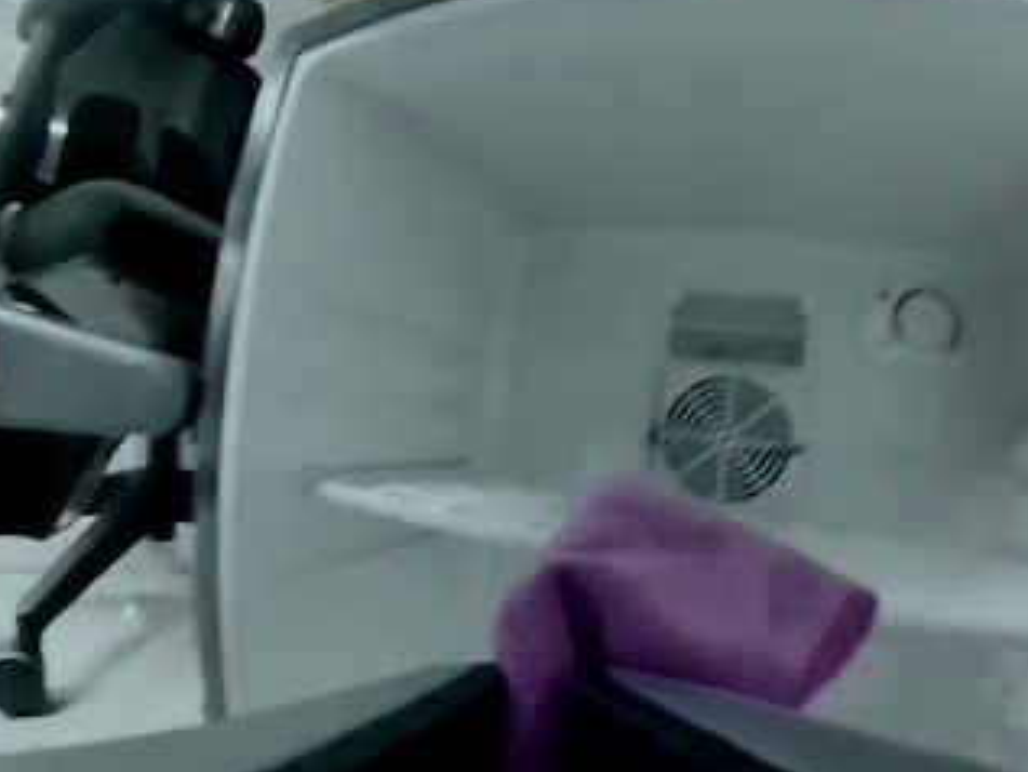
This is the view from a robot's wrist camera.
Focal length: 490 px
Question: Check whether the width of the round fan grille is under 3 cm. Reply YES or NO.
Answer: NO.

